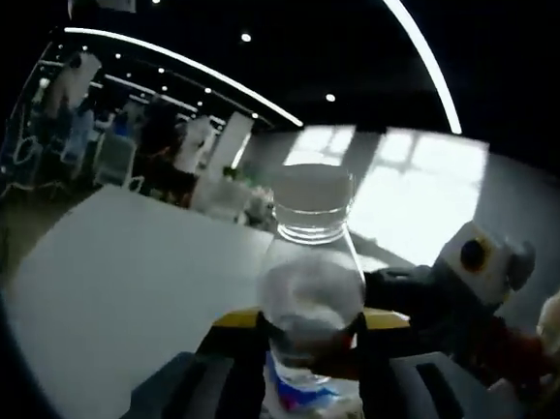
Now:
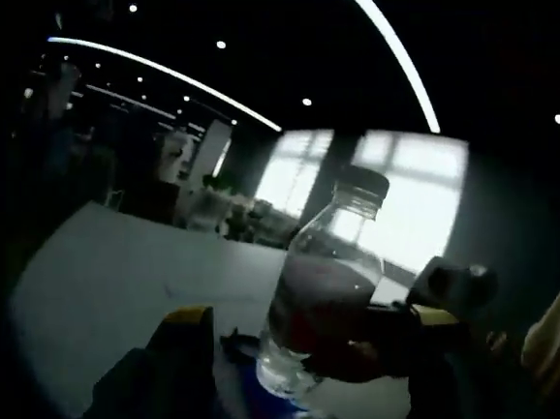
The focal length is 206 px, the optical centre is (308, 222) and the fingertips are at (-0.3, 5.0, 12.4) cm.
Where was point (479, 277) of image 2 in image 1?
[518, 253]
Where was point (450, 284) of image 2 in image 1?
[487, 256]
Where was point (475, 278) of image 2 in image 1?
[514, 254]
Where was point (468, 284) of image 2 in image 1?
[506, 259]
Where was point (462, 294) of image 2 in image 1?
[500, 268]
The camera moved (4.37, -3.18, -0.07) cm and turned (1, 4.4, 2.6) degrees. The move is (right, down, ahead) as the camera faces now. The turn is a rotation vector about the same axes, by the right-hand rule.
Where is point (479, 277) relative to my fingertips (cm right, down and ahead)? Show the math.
In image 1: (518, 253)
Lens distortion: too large to triangulate
Depth ~ 13.6 cm
Right of the camera ~ 15.8 cm
Down from the camera ~ 5.1 cm
From the fingertips = (right, down, depth) - fingertips = (15.8, 5.1, 13.6) - (-0.3, 5.0, 12.4) = (16.1, 0.1, 1.2) cm
If I closed now, would that point be between the fingertips? no
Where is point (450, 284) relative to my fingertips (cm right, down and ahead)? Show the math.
In image 1: (487, 256)
Lens distortion: too large to triangulate
Depth ~ 14.6 cm
Right of the camera ~ 12.6 cm
Down from the camera ~ 5.5 cm
From the fingertips = (right, down, depth) - fingertips = (12.6, 5.5, 14.6) - (-0.3, 5.0, 12.4) = (12.9, 0.5, 2.2) cm
If I closed now, would that point be between the fingertips? no
